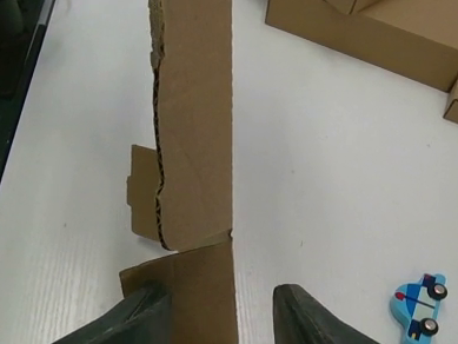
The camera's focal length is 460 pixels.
In a vertically flipped version of this photo, is the car on the right or left?
right

Relative to the car, which way, right or left in the camera view, is the gripper's sideways misalignment?
left

